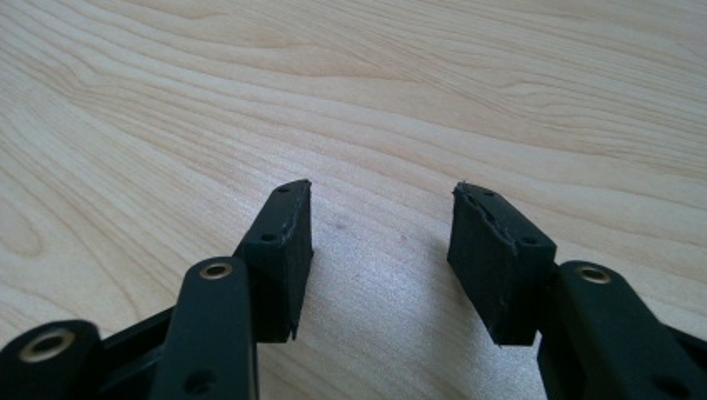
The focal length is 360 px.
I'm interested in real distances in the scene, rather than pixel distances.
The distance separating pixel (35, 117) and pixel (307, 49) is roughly 4.4 inches.
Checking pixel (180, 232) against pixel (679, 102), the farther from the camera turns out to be pixel (679, 102).
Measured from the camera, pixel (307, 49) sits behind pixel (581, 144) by 1.2 inches.
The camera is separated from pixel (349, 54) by 6.5 inches.
